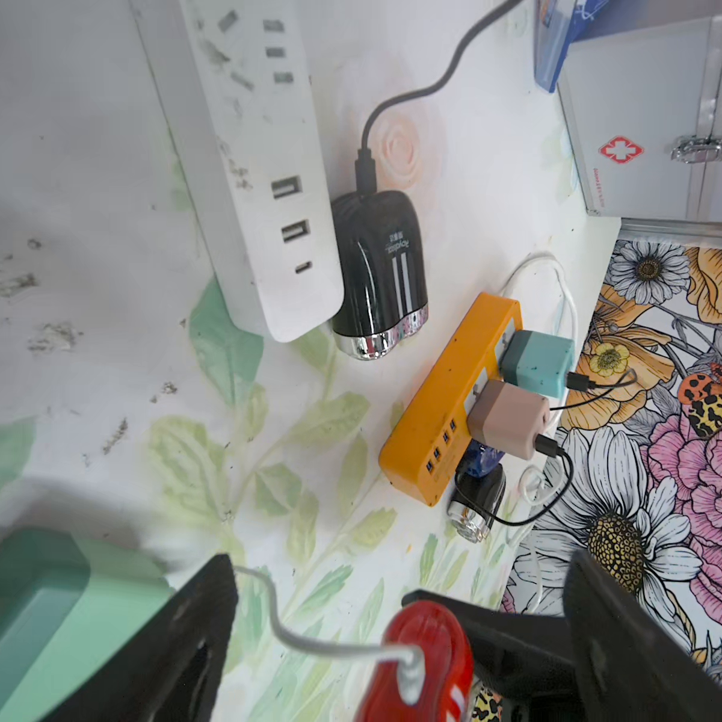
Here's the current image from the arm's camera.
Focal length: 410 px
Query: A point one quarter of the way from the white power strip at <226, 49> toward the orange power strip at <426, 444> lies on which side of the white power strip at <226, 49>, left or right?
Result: right
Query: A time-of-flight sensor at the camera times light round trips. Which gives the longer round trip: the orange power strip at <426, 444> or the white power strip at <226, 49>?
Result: the orange power strip
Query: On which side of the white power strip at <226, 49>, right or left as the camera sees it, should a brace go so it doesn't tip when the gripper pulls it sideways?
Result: right
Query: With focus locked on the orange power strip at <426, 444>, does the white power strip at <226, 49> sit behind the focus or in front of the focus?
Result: in front of the focus
